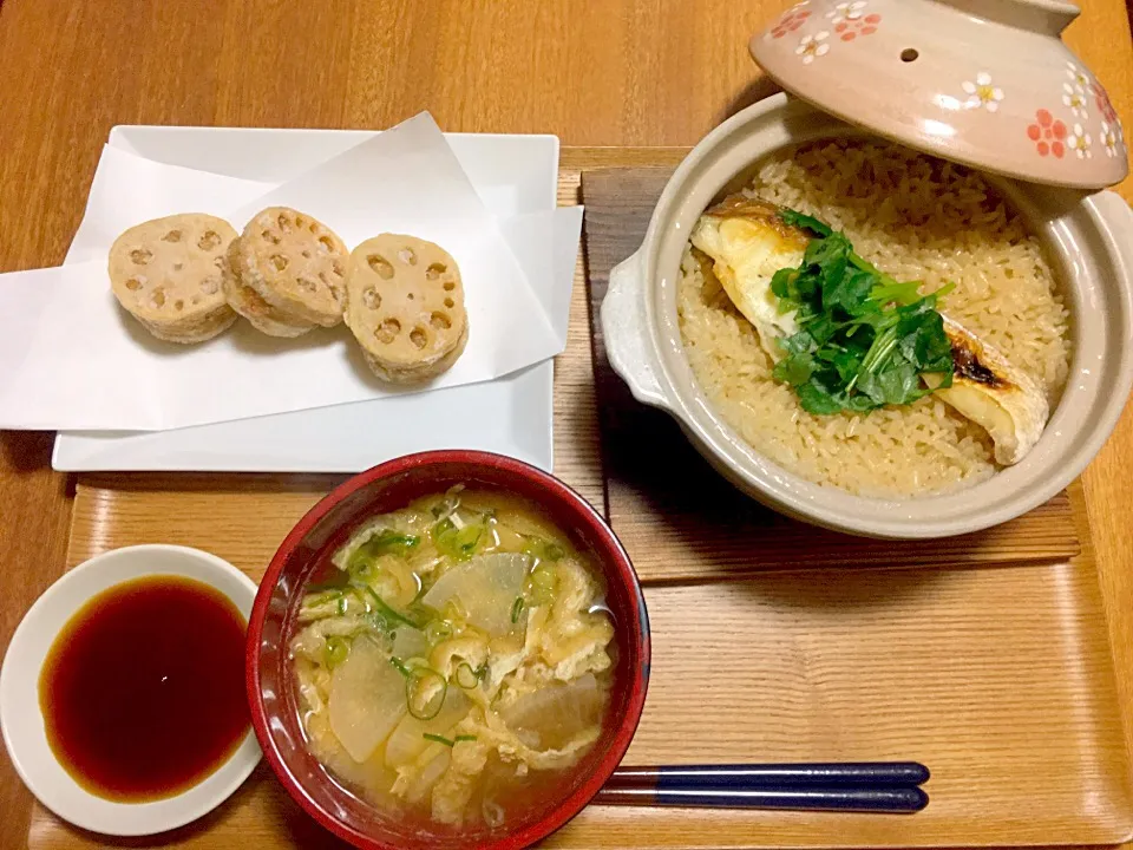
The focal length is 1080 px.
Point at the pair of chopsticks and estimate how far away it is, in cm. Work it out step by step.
Location: (773, 785)
Endpoints: (598, 792), (927, 778)
Span in pixels = √((927 − 598)² + (792 − 778)²) = 329 px
Real span ≈ 9.9 cm
Depth = focal length × real span / span in pixels = 1080 × 9.9 / 329 = 32.5 cm
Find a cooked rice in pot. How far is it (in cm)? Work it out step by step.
Location: (901, 246)
Endpoints: (763, 451), (996, 193)
Span in pixels = √((996 − 763)² + (451 − 193)²) = 348 px
Real span ≈ 10.9 cm
Depth = focal length × real span / span in pixels = 1080 × 10.9 / 348 = 33.8 cm
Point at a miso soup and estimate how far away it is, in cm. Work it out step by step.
Location: (456, 660)
Endpoints: (406, 816), (508, 495)
Span in pixels = √((508 − 406)² + (816 − 495)²) = 337 px
Real span ≈ 9.4 cm
Depth = focal length × real span / span in pixels = 1080 × 9.4 / 337 = 30.1 cm
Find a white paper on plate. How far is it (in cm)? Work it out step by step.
Location: (382, 416)
Endpoints: (57, 465), (567, 316)
Span in pixels = √((567 − 57)² + (465 − 316)²) = 531 px
Real span ≈ 17.3 cm
Depth = focal length × real span / span in pixels = 1080 × 17.3 / 531 = 35.2 cm
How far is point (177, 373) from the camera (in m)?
0.356
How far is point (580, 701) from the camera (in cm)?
29.8
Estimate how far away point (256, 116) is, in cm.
39.0
